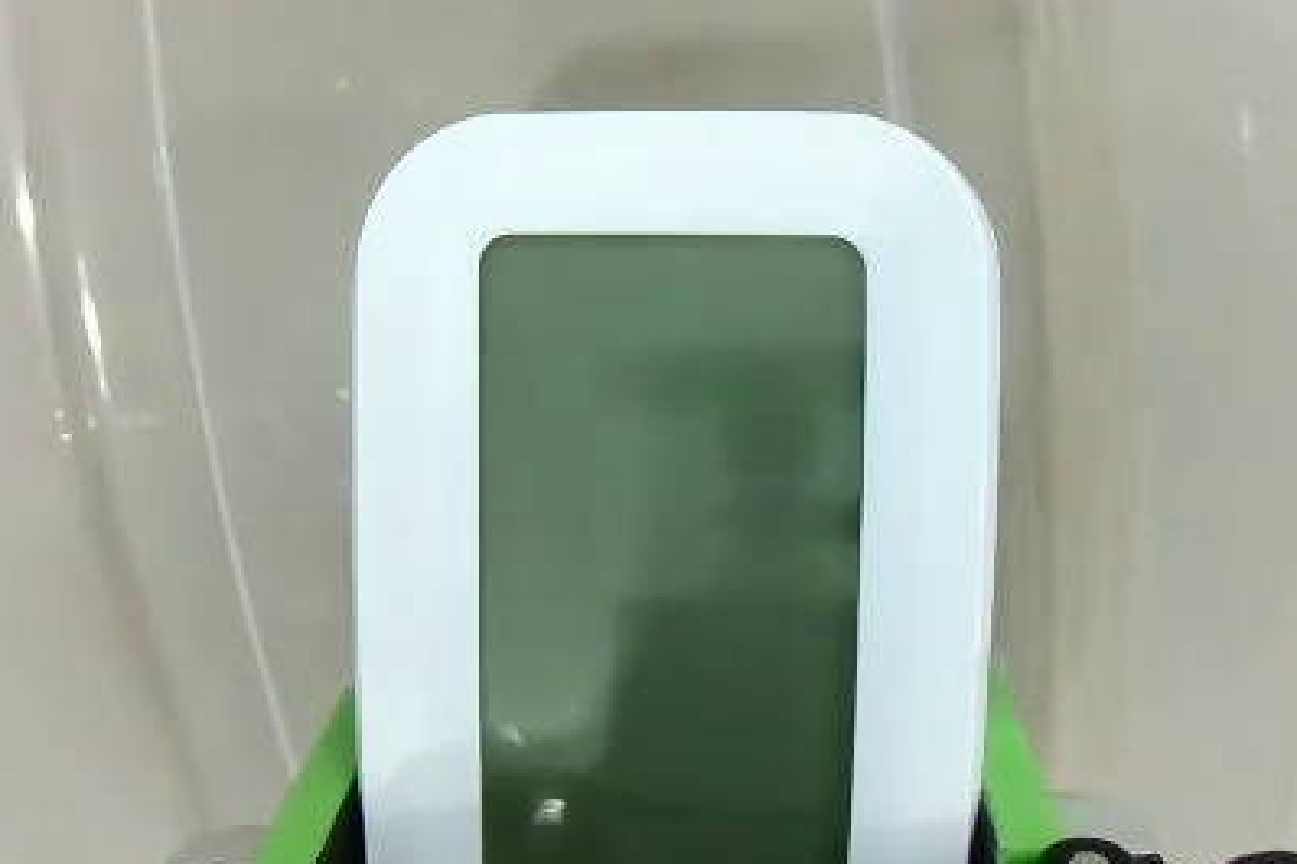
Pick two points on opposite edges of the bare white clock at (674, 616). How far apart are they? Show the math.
Actual size ~ 6.0 cm
Endpoints: (360, 616), (989, 616)
Size in the image = 989 - 360 = 629 px
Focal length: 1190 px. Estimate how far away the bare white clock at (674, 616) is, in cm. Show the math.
Depth = focal length * actual size / size in the image = 1190 * 6.0 / 629 = 11.4 cm
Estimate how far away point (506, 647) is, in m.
0.111
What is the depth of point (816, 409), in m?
0.110
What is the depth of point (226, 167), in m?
0.179
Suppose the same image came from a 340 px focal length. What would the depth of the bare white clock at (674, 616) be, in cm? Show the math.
Depth = focal length * actual size / size in the image = 340 * 6.0 / 629 = 3.2 cm
